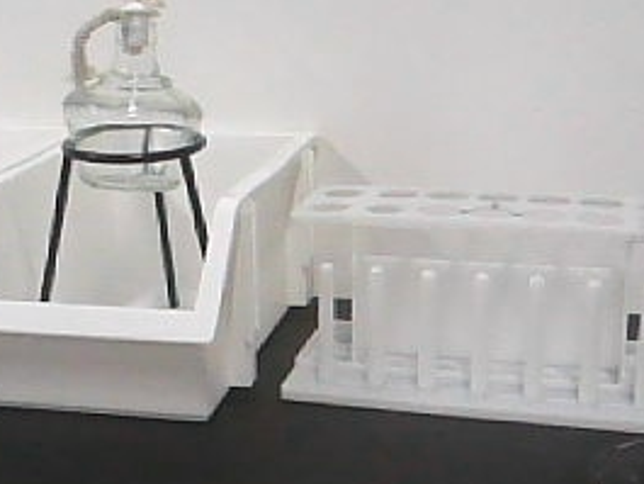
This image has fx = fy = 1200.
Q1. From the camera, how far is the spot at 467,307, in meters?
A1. Approximately 0.657 m.

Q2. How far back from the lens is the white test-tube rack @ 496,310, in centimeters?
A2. 65.3 cm or so.

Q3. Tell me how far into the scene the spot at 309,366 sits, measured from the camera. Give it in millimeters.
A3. Approximately 687 mm.

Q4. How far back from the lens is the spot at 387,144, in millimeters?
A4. 804 mm.

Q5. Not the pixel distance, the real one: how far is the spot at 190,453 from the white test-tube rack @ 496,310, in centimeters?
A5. I'd say 18.3 cm.

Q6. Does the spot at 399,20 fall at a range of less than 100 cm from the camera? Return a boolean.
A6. true

